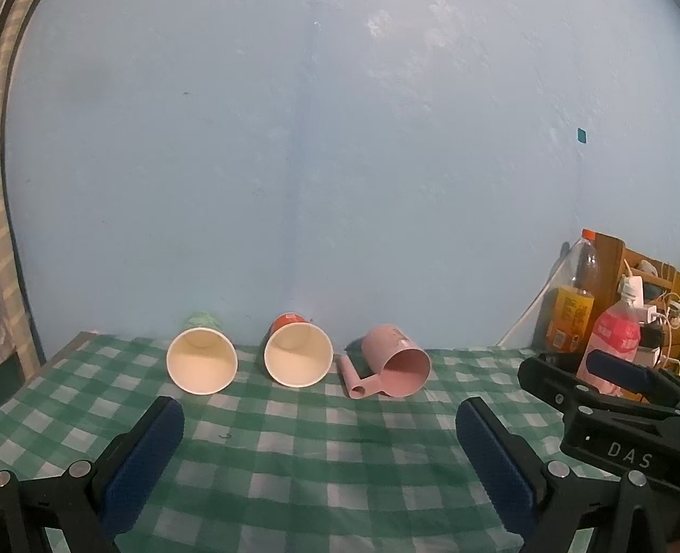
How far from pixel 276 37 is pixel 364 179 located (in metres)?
0.263

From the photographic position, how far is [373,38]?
1.362ft

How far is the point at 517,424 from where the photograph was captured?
360mm

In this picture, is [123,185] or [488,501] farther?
[123,185]

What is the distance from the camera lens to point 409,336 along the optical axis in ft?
1.820

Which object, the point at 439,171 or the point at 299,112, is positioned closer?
the point at 299,112

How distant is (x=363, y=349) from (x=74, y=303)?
1.636 ft

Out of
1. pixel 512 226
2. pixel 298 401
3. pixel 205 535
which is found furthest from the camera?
pixel 512 226

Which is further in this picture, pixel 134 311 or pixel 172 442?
pixel 134 311

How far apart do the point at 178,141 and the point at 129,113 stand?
0.102 metres

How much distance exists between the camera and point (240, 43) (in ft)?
1.268

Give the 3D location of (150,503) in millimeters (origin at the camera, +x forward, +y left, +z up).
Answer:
(190, 155, -185)

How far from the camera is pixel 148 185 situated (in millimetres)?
418

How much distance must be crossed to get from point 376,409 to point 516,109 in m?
0.553

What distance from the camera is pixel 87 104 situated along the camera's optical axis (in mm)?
359

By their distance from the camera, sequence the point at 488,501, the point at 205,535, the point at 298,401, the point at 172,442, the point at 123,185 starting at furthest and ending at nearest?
the point at 123,185 > the point at 298,401 > the point at 488,501 > the point at 205,535 > the point at 172,442

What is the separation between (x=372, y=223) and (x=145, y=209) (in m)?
0.346

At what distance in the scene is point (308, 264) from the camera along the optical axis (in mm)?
493

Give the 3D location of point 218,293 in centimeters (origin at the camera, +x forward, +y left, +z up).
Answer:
(47.9, 18.5, -2.5)

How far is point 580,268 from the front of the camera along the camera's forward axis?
1.852ft

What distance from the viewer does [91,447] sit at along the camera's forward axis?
8.83 inches

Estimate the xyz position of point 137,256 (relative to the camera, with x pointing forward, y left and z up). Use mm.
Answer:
(440, 311, 36)

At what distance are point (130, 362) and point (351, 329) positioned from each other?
34.8cm
